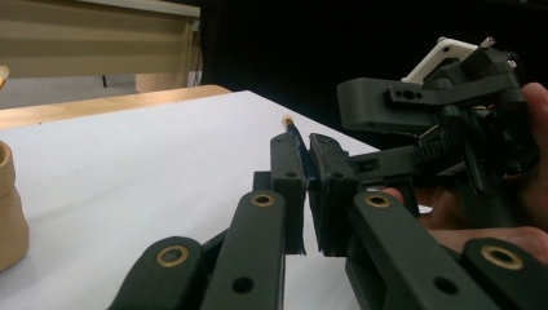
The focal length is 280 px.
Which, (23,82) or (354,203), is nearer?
(354,203)

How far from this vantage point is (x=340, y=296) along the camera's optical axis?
228 millimetres

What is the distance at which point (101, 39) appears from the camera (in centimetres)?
140.5

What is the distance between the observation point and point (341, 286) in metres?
0.24

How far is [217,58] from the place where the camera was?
1.47m

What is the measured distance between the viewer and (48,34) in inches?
48.58

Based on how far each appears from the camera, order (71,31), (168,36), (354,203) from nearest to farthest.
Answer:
(354,203) → (71,31) → (168,36)

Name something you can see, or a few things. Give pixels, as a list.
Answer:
- blue-black handle (303, 149)

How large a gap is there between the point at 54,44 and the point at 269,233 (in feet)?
5.41

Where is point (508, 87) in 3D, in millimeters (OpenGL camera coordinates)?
(117, 34, -138)

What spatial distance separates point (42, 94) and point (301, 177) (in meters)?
2.36

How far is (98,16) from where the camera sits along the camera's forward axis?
1341mm

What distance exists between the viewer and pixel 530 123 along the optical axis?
14.9cm

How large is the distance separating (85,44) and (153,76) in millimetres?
625

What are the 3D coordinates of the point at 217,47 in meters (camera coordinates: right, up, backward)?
(-0.287, 0.556, -1.442)

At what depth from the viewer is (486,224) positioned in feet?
0.51

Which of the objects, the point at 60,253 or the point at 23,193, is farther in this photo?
the point at 23,193

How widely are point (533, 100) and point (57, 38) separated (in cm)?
166.1
